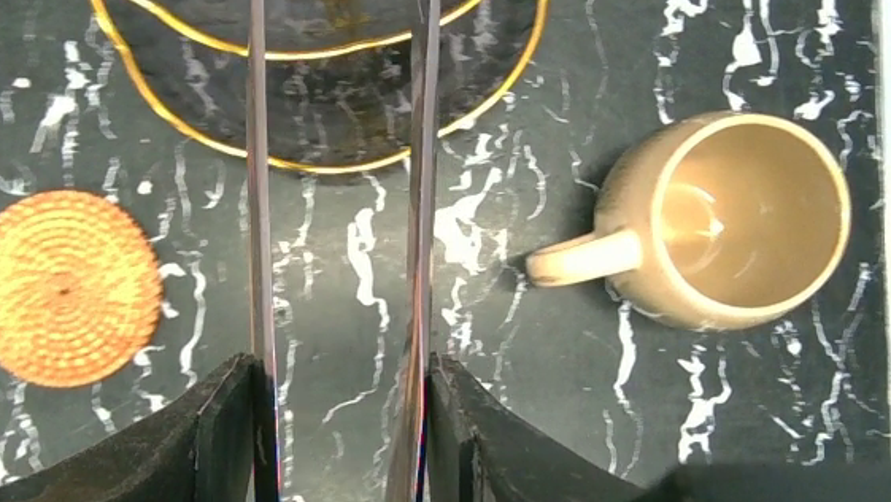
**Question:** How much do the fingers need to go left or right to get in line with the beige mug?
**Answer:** 19.1 centimetres right

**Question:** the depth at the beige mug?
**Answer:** About 35.8 centimetres

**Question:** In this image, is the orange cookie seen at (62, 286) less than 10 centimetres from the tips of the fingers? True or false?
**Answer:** False

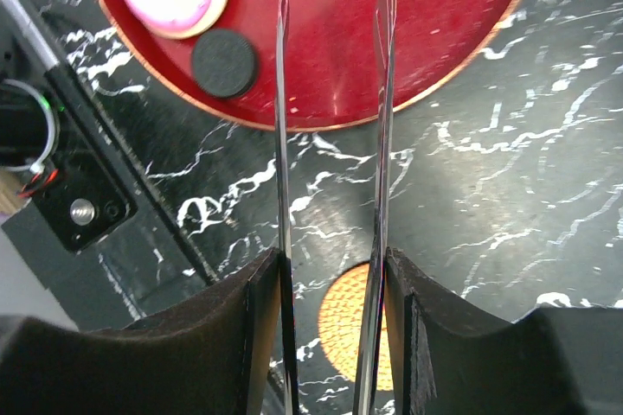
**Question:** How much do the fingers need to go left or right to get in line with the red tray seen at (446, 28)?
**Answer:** 7.2 centimetres right

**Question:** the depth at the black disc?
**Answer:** About 25.1 centimetres

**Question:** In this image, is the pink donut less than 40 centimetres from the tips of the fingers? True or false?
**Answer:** True

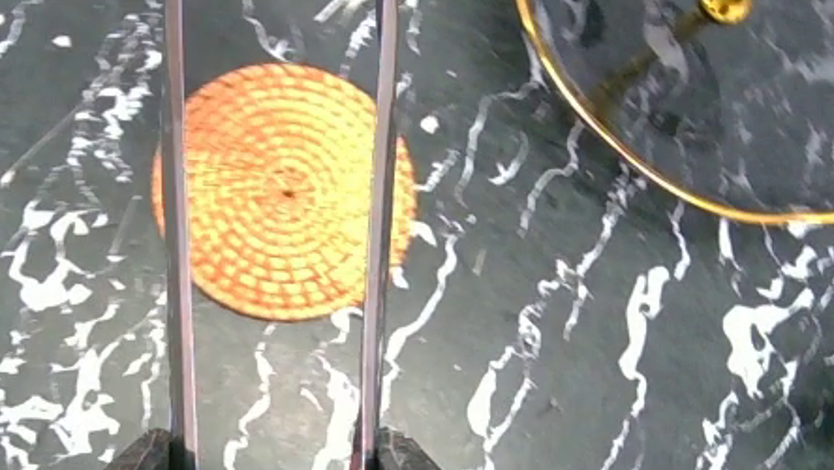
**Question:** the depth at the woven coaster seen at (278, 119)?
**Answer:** About 33.3 centimetres

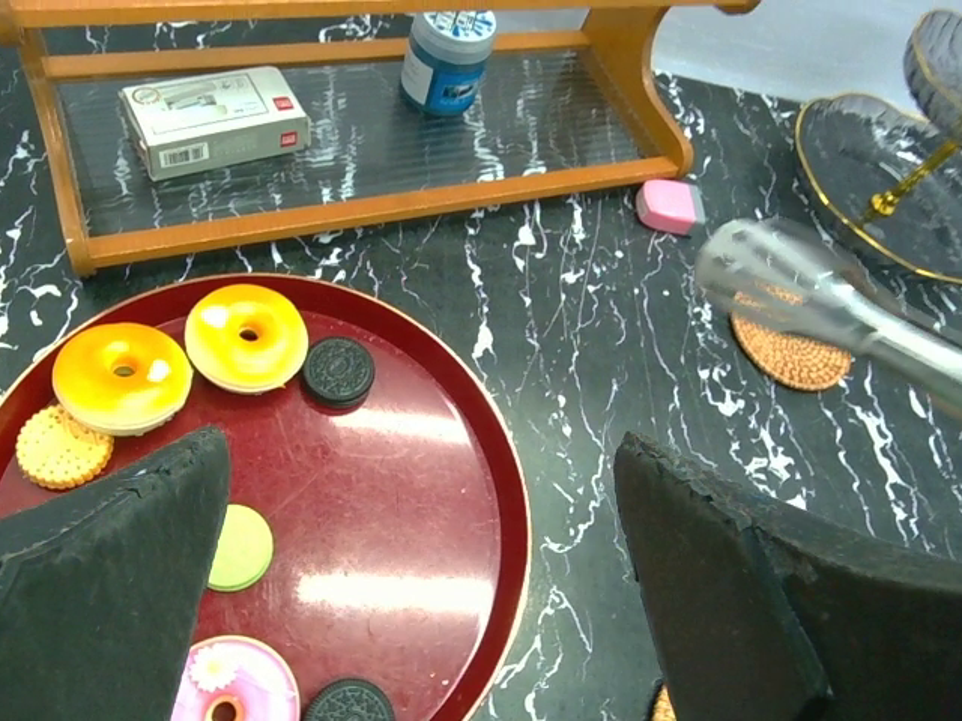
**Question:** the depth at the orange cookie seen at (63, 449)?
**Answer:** About 34.5 centimetres

